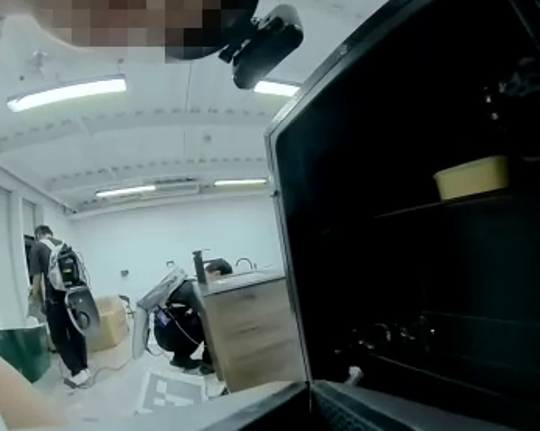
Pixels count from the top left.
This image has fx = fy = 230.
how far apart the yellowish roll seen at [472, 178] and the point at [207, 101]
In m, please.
3.36

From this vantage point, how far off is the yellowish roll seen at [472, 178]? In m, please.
0.22

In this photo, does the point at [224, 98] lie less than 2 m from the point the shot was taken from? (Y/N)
N

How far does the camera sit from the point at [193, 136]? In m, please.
3.98

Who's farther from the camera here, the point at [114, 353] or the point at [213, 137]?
point at [213, 137]

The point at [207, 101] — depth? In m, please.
3.06

